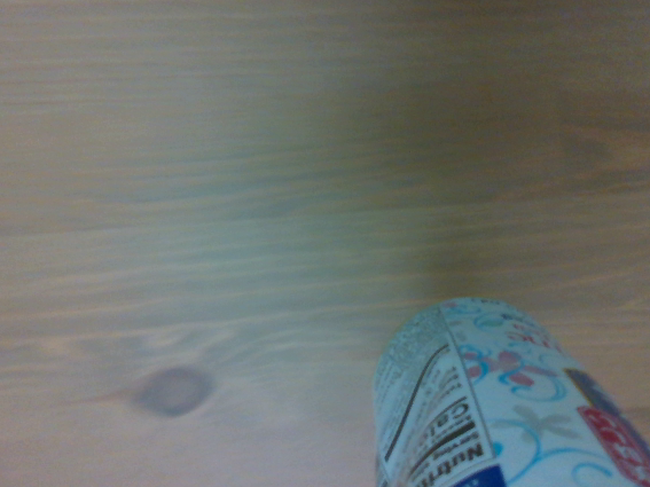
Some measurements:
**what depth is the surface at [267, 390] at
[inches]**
About 11.2 inches.

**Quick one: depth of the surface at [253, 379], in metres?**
Somewhere near 0.283 metres.

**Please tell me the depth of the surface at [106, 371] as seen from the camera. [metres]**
0.281 metres.

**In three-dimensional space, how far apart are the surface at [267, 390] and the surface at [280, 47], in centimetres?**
It's about 13.5 centimetres.

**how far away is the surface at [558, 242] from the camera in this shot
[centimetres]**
Estimated at 26.3 centimetres.

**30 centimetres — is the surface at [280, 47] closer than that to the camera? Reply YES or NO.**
YES

